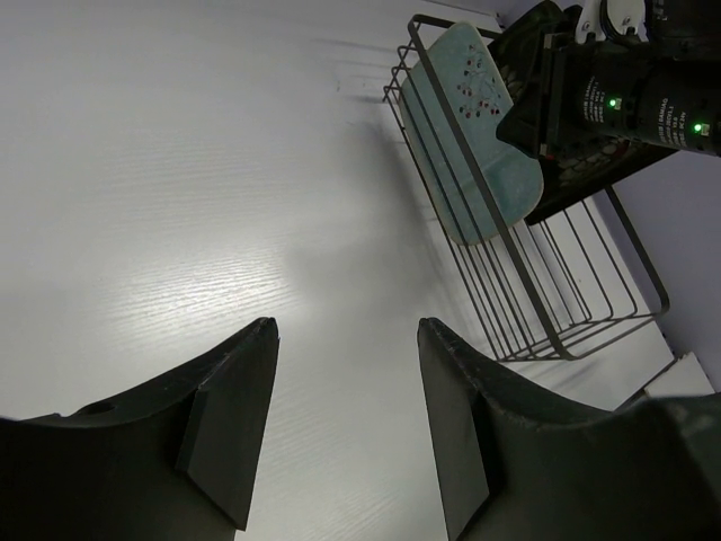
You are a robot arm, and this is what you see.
The axial distance from the jaws to the pale mint green plate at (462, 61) is 35.7 cm.
With respect to the fingers, the pale mint green plate is located on the right.
